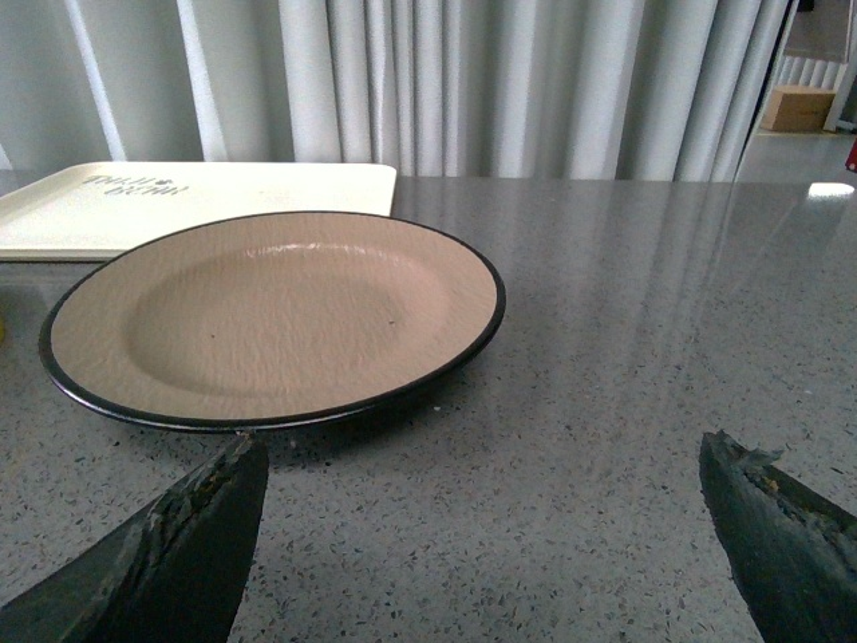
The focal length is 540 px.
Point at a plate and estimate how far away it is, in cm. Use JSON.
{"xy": [269, 323], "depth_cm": 30.4}
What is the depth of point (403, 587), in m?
0.19
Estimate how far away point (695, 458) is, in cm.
24.4
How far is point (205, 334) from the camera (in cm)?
29.0
